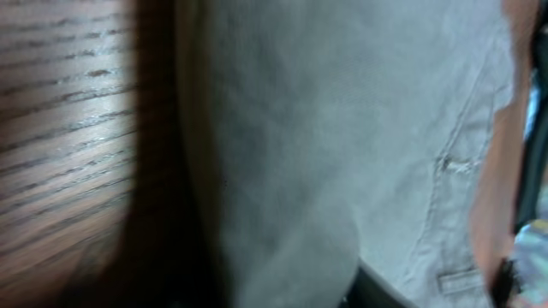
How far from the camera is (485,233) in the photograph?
419mm

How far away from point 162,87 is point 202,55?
0.015 metres

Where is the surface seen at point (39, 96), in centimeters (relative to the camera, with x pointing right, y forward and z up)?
(-5.4, 6.3, 1.3)

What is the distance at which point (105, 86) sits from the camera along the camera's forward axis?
71 mm

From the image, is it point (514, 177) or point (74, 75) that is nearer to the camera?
point (74, 75)

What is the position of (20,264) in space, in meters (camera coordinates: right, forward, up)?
(-0.060, 0.064, -0.026)

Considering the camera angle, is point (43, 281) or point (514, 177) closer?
point (43, 281)

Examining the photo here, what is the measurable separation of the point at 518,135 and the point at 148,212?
634 millimetres

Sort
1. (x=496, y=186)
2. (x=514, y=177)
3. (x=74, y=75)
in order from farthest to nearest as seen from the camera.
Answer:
(x=514, y=177)
(x=496, y=186)
(x=74, y=75)

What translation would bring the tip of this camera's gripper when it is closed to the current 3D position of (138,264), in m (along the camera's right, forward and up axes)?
(-0.040, -0.013, 0.001)

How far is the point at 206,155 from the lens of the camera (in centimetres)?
8.0

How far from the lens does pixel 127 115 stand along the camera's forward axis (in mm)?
75

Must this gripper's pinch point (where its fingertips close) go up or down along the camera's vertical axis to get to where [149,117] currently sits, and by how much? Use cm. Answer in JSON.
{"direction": "up", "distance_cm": 4.4}

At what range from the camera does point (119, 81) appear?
7.3 centimetres

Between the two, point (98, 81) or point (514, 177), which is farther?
point (514, 177)

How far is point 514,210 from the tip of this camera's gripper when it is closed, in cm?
72.8

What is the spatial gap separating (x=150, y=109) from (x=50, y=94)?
22 millimetres

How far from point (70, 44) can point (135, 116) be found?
0.071 ft

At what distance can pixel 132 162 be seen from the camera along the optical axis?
3.06 inches

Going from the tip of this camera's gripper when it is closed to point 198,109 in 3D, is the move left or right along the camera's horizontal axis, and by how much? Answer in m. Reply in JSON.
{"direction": "left", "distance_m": 0.021}

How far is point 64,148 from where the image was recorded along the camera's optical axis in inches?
2.64

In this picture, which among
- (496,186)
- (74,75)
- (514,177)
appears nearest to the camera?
(74,75)

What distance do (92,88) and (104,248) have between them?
0.141 ft

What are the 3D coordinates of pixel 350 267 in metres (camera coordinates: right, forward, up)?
(0.020, 0.072, -0.029)

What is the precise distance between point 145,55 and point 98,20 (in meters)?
0.013

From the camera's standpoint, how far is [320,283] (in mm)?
76

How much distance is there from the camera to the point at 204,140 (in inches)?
3.14
